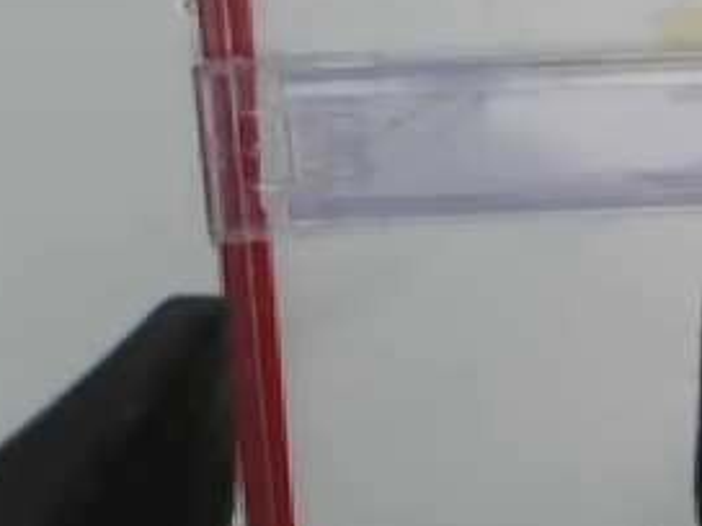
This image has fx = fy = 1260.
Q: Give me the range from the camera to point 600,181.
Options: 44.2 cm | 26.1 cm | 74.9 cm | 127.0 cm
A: 26.1 cm
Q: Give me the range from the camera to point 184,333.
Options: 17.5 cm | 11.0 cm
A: 11.0 cm
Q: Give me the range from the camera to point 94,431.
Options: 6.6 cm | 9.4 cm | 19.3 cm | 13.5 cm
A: 9.4 cm
